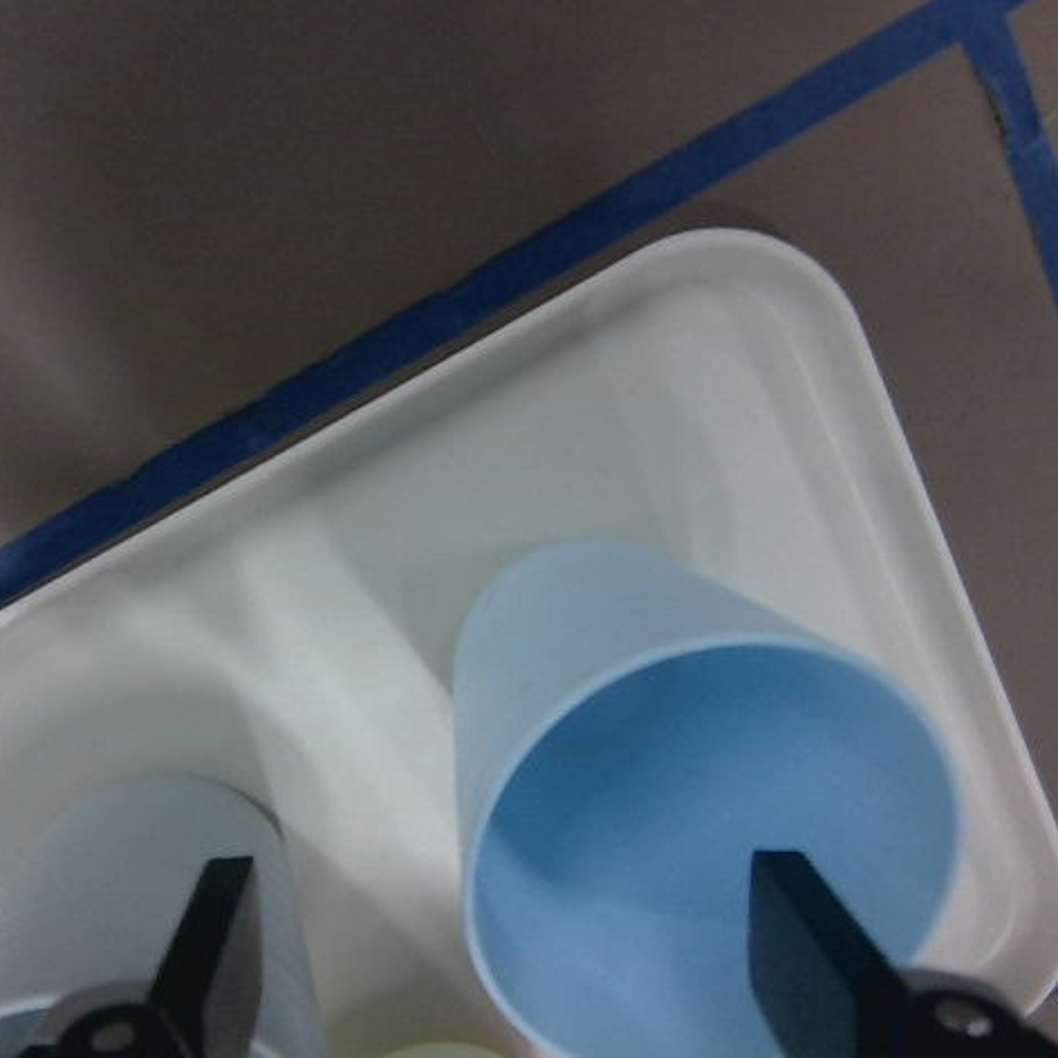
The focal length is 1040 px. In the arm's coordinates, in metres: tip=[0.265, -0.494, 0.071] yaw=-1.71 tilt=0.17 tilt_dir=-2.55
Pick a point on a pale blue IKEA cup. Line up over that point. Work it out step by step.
Pale blue IKEA cup: pixel (655, 731)
Spot straight below the gripper: (501, 895)
Gap right in the image ≈ 0.046 m
Gap up in the image ≈ -0.006 m, after correcting for the viewing angle (in raw pixels, the point is above the landing spot)
Image right, in the arm's axes = (cos(yaw), sin(yaw)) = (cos(-1.71), sin(-1.71)) = (-0.139, -0.990)
Image up, in the arm's axes = (-sin(yaw), cos(yaw)) = (0.990, -0.139)
Move = gap right * image right + gap up * image up = 0.046 * (-0.139, -0.990) + (-0.006) * (0.990, -0.139) = (-0.012, -0.045) m
Target = tip + move = (0.265, -0.494) + (-0.012, -0.045) = (0.253, -0.539) m
Length of the move = sqrt((-0.012)^2 + (-0.045)^2) = 0.047 m
Lined up before the move (within 0.02 m)? 0.047 >= 0.02, so no
